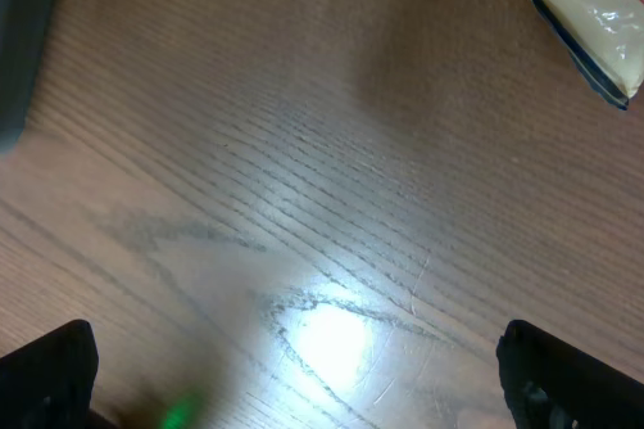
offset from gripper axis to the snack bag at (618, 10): right 0.104 metres, then up 0.068 metres
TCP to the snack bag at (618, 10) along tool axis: 0.072 metres
